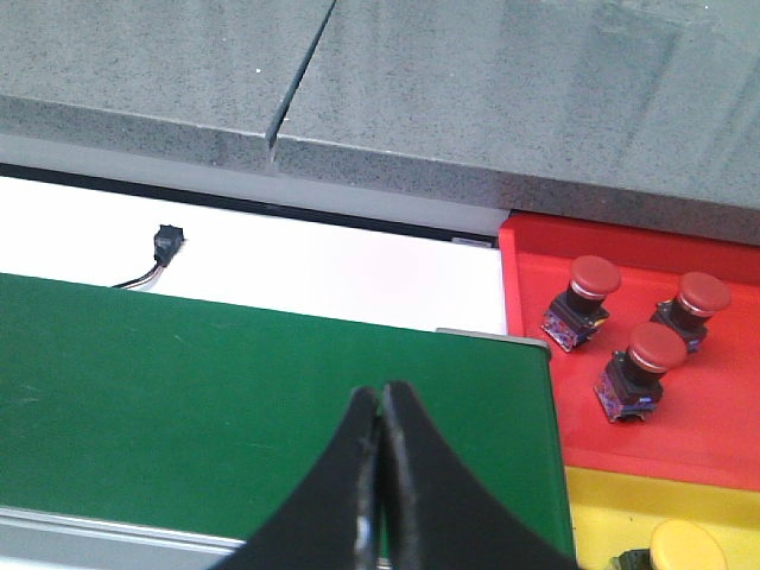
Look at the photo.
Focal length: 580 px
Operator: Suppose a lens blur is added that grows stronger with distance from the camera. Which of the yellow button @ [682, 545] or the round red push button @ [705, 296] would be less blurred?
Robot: The yellow button
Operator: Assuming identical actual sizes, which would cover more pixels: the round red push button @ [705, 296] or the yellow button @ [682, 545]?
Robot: The yellow button
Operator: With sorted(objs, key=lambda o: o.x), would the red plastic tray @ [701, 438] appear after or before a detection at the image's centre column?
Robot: After
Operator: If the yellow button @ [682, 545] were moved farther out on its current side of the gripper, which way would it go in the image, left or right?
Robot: Right
